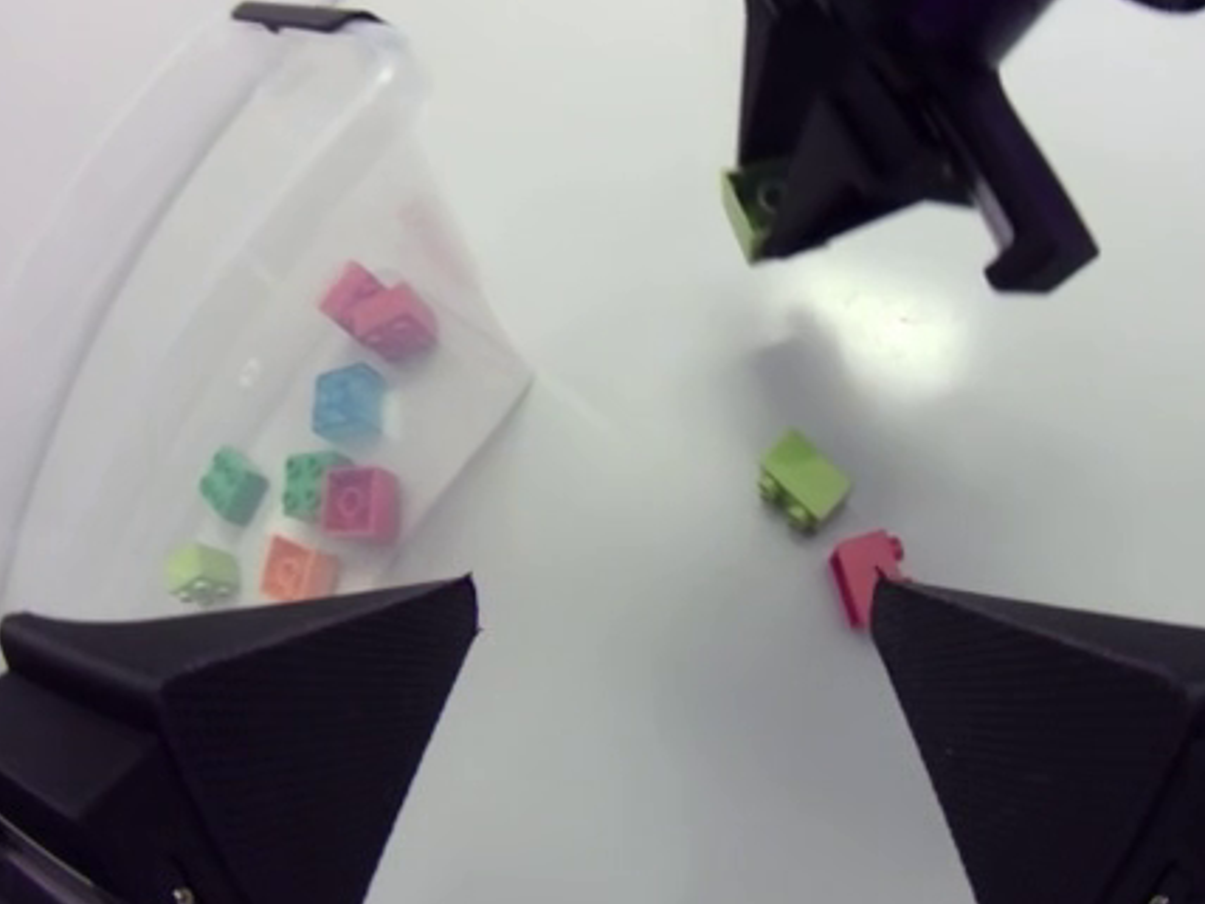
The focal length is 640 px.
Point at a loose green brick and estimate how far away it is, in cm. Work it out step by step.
Location: (800, 480)
Endpoints: (767, 453), (833, 514)
Size in pixels = √((833 − 767)² + (514 − 453)²) = 90 px
Physical size ≈ 3.3 cm
Depth = focal length × physical size / size in pixels = 640 × 3.3 / 90 = 23.5 cm
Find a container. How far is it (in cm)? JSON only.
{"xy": [136, 336], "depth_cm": 22.6}
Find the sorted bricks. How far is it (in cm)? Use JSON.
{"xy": [381, 314], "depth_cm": 18.7}
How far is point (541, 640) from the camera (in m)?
0.253
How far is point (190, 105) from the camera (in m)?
0.196
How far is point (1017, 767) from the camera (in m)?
0.060
